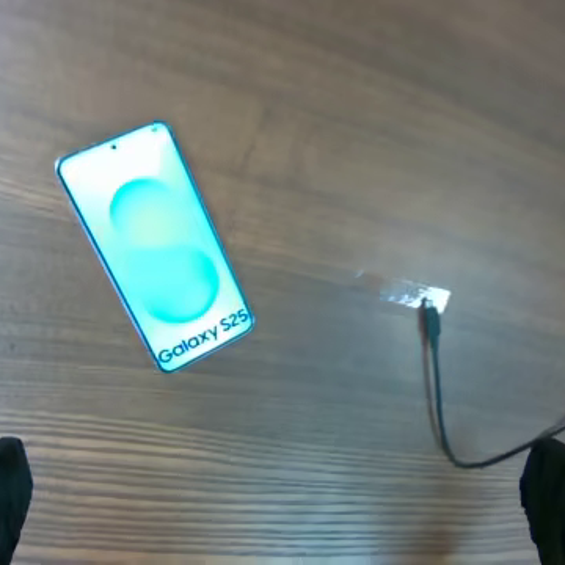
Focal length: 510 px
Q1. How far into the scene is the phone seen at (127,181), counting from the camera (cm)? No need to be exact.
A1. 30 cm, roughly.

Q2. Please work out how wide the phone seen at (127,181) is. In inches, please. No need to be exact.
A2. 3 in wide.

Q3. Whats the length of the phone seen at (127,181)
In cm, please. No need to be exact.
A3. I'd say 14 cm.

